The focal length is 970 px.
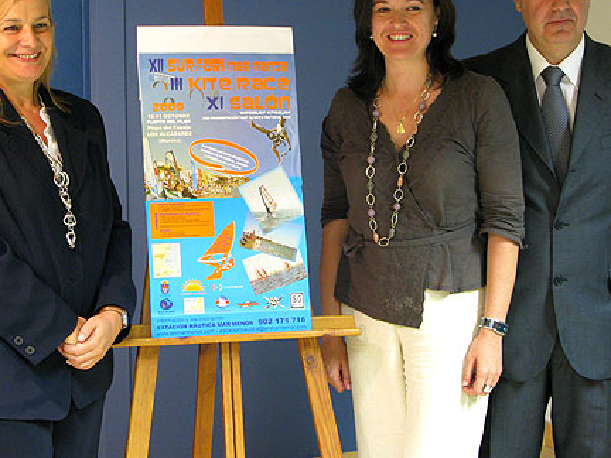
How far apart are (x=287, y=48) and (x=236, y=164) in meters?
0.34

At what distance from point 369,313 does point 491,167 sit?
18.0 inches

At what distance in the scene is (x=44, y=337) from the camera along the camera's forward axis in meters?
2.01

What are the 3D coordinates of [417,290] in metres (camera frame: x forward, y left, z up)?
(2.28, -0.26, -0.14)

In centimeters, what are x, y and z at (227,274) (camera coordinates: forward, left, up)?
(238, 19, -11)

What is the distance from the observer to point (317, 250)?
376 cm

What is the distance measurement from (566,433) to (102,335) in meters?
1.23

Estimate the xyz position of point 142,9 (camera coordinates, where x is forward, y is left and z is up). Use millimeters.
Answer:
(3440, 583, 784)

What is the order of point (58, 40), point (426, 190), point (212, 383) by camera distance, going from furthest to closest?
1. point (58, 40)
2. point (212, 383)
3. point (426, 190)

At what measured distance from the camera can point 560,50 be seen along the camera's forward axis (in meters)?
2.50

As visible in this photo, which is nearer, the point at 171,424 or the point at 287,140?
the point at 287,140

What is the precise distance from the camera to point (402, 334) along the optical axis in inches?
91.5

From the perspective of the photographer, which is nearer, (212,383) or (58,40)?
(212,383)

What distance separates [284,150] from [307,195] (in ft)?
4.39

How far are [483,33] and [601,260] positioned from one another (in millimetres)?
1766

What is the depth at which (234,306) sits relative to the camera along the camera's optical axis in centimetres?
238

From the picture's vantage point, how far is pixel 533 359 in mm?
2458

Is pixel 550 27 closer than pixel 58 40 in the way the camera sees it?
Yes

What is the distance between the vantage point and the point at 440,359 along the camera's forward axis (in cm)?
229

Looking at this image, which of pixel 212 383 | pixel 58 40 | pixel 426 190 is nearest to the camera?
pixel 426 190

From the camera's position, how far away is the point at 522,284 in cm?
247

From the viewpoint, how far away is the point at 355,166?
7.89 ft

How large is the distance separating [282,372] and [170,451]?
1.66 feet
